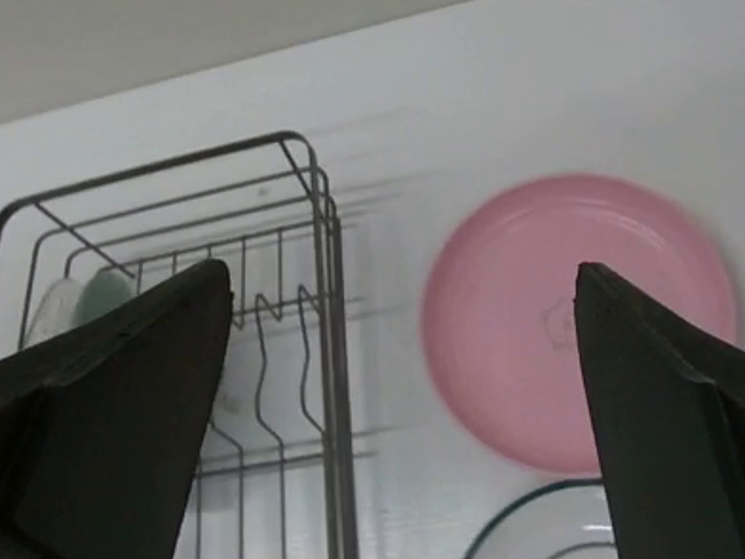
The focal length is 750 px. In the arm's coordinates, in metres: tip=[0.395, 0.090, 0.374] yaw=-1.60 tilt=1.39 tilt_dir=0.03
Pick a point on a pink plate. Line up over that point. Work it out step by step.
Pink plate: pixel (498, 339)
Spot straight below the gripper: (597, 490)
Error right in the image ≈ -0.055 m
Error up in the image ≈ 0.096 m
Image right, in the arm's axes = (cos(yaw), sin(yaw)) = (cos(-1.60), sin(-1.60)) = (-0.029, -1.000)
Image up, in the arm's axes = (-sin(yaw), cos(yaw)) = (1.000, -0.029)
Move = error right × image right + error up × image up = -0.055 × (-0.029, -1.000) + 0.096 × (1.000, -0.029) = (0.098, 0.052) m
Target = tip + move = (0.395, 0.090) + (0.098, 0.052) = (0.493, 0.142) m
Length of the move = √(0.098² + 0.052²) = 0.111 m
Lined up before the move (within 0.02 m)? 0.111 ≥ 0.02, so no
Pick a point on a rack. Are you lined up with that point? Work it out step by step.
Rack: pixel (267, 550)
Spot straight below the gripper: (597, 490)
Error right in the image ≈ -0.215 m
Error up in the image ≈ -0.031 m
Image right, in the arm's axes = (cos(yaw), sin(yaw)) = (cos(-1.60), sin(-1.60)) = (-0.029, -1.000)
Image up, in the arm's axes = (-sin(yaw), cos(yaw)) = (1.000, -0.029)
Move = error right × image right + error up × image up = -0.215 × (-0.029, -1.000) + (-0.031) × (1.000, -0.029) = (-0.025, 0.216) m
Target = tip + move = (0.395, 0.090) + (-0.025, 0.216) = (0.370, 0.306) m
Length of the move = √((-0.025)² + 0.216²) = 0.217 m
Lined up (within 0.02 m)? 0.217 ≥ 0.02, so no
